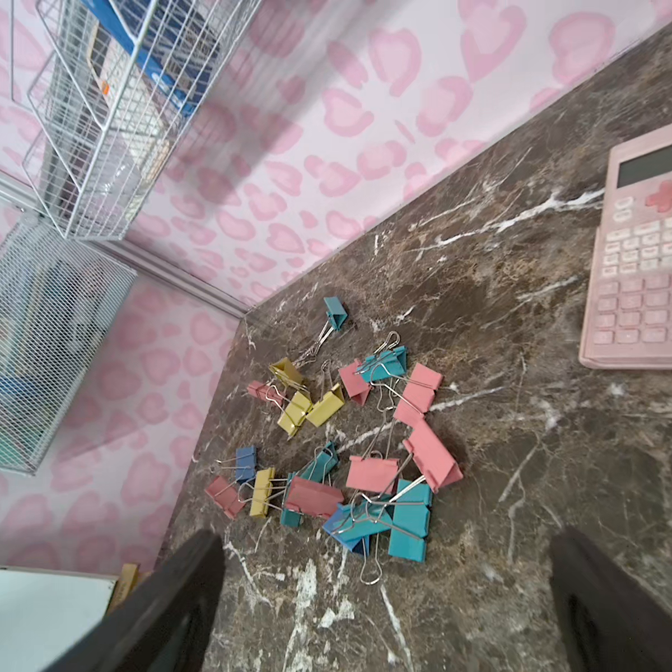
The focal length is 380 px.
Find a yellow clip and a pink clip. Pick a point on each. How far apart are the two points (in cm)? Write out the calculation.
Yellow clip: pixel (330, 404), depth ≈ 43.8 cm
Pink clip: pixel (434, 460), depth ≈ 28.7 cm
Gap in the image plane ≈ 10.1 cm
Depth gap = 43.8 − 28.7 = 15.1 cm
Total distance = √(gap in the image plane² + depth gap²) = √(10.1² + 15.1²) = 18.2 cm
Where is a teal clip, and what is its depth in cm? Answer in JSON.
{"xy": [334, 306], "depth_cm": 51.4}
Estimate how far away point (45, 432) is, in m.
0.568
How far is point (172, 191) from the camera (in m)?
0.634
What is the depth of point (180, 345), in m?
0.820
